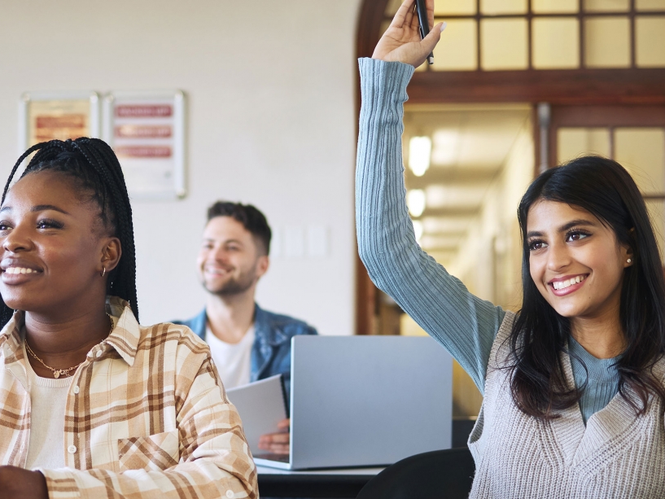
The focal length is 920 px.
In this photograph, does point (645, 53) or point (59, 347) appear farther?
point (645, 53)

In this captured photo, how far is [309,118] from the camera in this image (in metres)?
4.22

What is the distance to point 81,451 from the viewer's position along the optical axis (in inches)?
50.5

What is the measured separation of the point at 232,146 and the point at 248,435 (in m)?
2.15

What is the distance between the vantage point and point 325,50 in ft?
13.9

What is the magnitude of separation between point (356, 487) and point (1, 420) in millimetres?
891

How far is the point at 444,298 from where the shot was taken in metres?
1.64

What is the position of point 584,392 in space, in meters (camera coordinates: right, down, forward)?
(0.41, 0.23, 1.53)

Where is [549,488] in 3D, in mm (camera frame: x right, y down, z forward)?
(335, 371, 1460)

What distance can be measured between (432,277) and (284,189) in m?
2.61

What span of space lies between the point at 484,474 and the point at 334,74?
2.93 metres

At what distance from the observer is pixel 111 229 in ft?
4.88

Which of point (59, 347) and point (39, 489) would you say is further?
point (59, 347)

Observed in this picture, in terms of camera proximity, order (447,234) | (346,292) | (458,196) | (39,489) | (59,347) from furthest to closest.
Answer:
(447,234), (458,196), (346,292), (59,347), (39,489)

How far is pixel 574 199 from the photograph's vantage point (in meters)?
1.57

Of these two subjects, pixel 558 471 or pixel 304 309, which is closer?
pixel 558 471

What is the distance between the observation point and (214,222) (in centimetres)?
318

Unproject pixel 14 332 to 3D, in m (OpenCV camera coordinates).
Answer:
(-0.49, 0.13, 1.40)

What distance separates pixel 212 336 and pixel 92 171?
1674mm

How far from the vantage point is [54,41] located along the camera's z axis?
4241 mm

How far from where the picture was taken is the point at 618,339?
1604mm

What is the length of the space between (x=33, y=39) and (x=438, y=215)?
683cm

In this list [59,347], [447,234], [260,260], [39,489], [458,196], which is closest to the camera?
[39,489]
